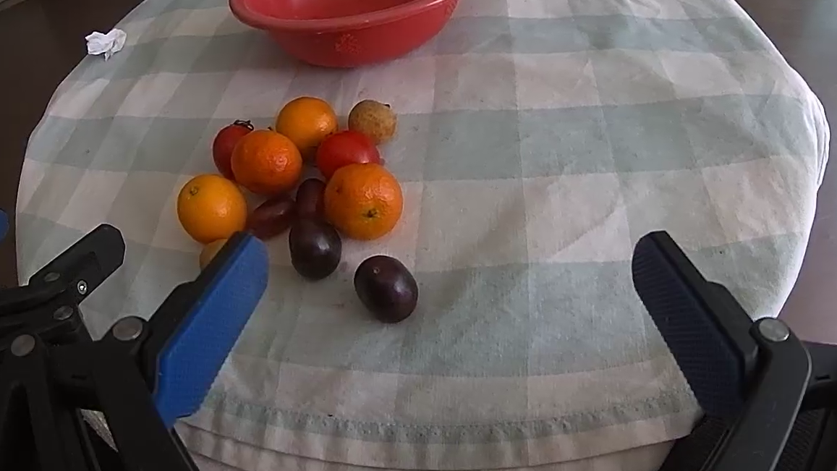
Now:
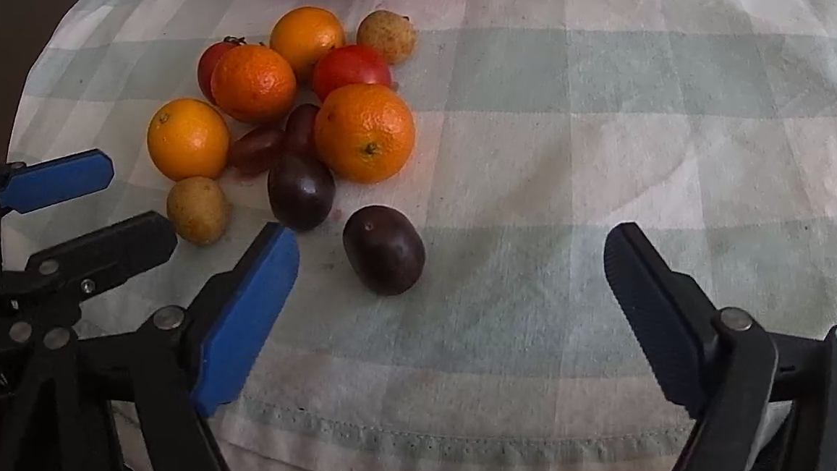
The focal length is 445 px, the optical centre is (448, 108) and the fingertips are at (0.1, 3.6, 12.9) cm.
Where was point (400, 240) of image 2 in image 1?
[400, 280]
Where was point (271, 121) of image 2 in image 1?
[283, 192]
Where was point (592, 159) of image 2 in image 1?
[540, 212]
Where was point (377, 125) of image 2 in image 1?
[375, 195]
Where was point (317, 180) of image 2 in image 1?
[329, 239]
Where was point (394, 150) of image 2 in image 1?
[388, 213]
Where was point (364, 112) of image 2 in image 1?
[365, 186]
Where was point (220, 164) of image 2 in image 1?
[240, 228]
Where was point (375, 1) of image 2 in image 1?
[357, 88]
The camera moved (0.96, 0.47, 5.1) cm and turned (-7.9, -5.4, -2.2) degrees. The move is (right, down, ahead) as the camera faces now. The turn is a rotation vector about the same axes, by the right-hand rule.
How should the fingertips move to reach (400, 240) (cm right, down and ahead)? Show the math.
Match in image 1: (400, 280)
Lens distortion: small
Without the rotation = (400, 280) rotated by (7.9, 5.4, 2.2) degrees = (438, 211)
Shift in x = 438 - 400 = 38 px
Pixels from centre = 438 - 448 = -10 px
Depth = (focal length × move right - pixels from centre × move ahead) / shift = (445 × 0.96 - (-10) × 5.1) / 38 = (427.2 - (-51)) / 38 = 478.2 / 38 = 12.6 cm
Right of the camera = (x - centre x) × depth / focal length = (400 - 448) × 12.6 / 445 = -1.4 cm
Down from the camera = (y - centre y) × depth / focal length = (240 - 108) × 12.6 / 445 = 3.7 cm
Offset = (right, down, depth) - fingertips = (-1.4, 3.7, 12.6) - (0.1, 3.6, 12.9) = (-1.5, 0.1, -0.3) cm
Between the fingers? yes
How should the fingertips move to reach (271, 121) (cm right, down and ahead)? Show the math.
Match in image 1: (283, 192)
Lens distortion: small
Without the rotation = (283, 192) rotated by (7.9, 5.4, 2.2) degrees = (330, 123)
Shift in x = 330 - 271 = 59 px
Pixels from centre = 330 - 448 = -118 px
Depth = (focal length × move right - pixels from centre × move ahead) / shift = (445 × 0.96 - (-118) × 5.1) / 59 = (427.2 - (-601.8)) / 59 = 1029 / 59 = 17.4 cm
Right of the camera ≈ -7.4 cm
Down from the camera ≈ 0.5 cm
Offset = (right, down, depth) - fingertips = (-7.4, 0.5, 17.4) - (0.1, 3.6, 12.9) = (-7.5, -3.1, 4.5) cm
Between the fingers? no
